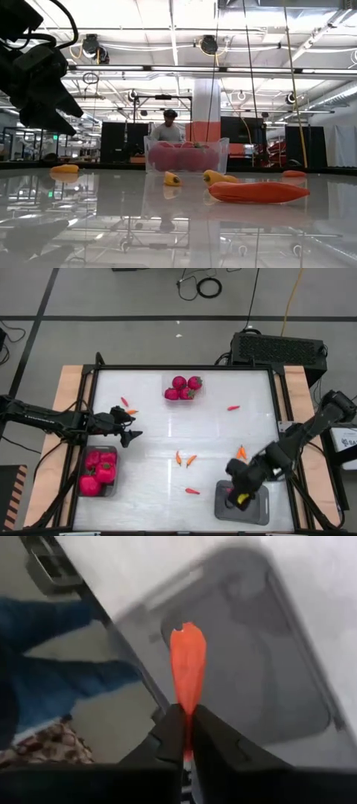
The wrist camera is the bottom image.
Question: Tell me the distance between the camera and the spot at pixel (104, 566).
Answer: 10.8 inches

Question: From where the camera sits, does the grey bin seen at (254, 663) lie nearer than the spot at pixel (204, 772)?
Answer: No

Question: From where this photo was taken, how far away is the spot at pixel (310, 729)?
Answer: 9.6 inches

